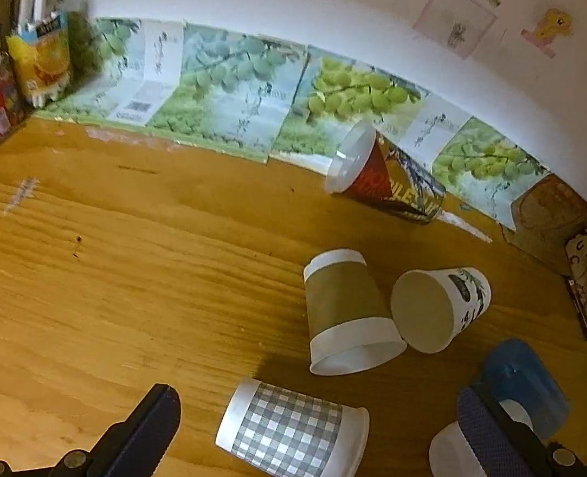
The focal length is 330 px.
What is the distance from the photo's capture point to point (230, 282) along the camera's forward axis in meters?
0.275

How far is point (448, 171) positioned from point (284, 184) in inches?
9.87

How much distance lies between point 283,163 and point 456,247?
0.226 metres

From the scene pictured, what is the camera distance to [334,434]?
0.166 metres

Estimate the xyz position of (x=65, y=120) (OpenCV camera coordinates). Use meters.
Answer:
(-0.289, -0.163, 0.335)

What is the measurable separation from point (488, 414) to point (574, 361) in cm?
45.4

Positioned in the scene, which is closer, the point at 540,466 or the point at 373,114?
the point at 540,466

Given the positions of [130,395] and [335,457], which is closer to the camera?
[335,457]

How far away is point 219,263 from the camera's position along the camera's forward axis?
0.283 meters

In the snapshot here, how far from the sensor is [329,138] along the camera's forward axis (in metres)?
0.409

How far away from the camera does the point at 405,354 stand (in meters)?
0.276

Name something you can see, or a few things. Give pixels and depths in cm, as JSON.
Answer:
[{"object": "white cup", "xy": [456, 458], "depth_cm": 19.1}, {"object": "panda cup", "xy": [439, 308], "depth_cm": 24.7}, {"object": "checked cup", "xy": [291, 439], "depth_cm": 16.6}, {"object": "blue cup", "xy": [524, 381], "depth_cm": 23.1}, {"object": "brown cup", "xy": [348, 310], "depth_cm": 22.0}, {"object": "red cup", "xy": [385, 181], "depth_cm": 30.7}]

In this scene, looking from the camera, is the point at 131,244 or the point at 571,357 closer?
the point at 131,244

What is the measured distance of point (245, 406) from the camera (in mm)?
176

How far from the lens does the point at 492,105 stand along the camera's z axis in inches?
13.25

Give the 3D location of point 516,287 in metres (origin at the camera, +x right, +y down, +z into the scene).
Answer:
(0.294, 0.054, 0.367)

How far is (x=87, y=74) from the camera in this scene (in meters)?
0.382

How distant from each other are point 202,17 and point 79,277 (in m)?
0.312
